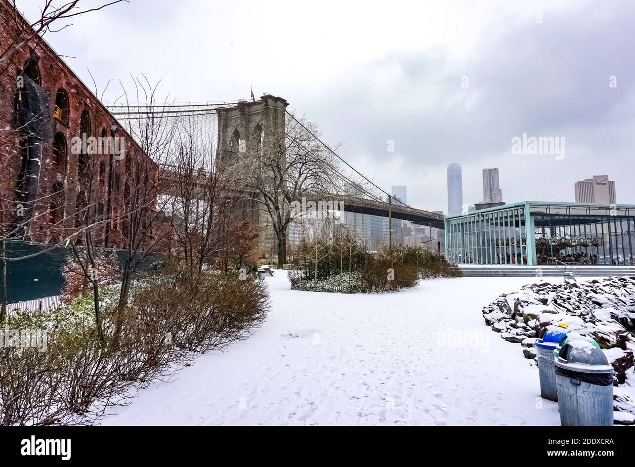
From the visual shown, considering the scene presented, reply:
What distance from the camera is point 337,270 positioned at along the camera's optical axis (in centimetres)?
1694

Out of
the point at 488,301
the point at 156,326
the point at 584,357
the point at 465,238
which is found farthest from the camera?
the point at 465,238

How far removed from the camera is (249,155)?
2435 centimetres

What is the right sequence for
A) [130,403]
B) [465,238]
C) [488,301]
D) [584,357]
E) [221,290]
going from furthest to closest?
[465,238], [488,301], [221,290], [130,403], [584,357]

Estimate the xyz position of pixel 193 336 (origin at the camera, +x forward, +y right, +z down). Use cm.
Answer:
(587, -208, 173)

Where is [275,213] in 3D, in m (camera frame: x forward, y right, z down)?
(25.09, -3.04, -1.43)

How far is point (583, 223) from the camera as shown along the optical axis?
128 feet

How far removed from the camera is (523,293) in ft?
30.8

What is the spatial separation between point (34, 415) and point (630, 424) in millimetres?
5135

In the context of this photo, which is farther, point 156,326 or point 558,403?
point 156,326

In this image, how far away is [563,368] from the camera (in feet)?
9.74

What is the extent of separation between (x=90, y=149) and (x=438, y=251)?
2723 cm

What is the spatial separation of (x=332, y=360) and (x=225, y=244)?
5.84 meters

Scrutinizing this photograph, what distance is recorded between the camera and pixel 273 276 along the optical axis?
929 inches

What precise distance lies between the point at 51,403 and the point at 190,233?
632 cm

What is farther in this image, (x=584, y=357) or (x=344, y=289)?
(x=344, y=289)

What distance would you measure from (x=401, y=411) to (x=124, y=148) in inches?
279

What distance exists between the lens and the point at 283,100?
47808 mm

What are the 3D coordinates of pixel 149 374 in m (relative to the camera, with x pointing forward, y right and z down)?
(4.47, -2.16, 1.80)

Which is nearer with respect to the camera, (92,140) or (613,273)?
(92,140)

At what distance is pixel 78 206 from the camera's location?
22.3 feet

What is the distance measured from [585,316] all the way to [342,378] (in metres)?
6.48

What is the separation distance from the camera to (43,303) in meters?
8.98
